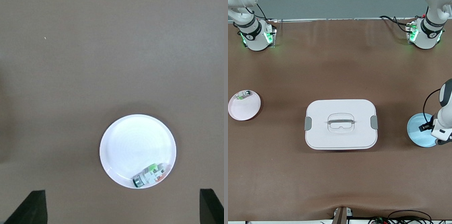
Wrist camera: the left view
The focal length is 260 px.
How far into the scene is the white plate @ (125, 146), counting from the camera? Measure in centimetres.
63.7 centimetres
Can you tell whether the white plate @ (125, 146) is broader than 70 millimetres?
Yes
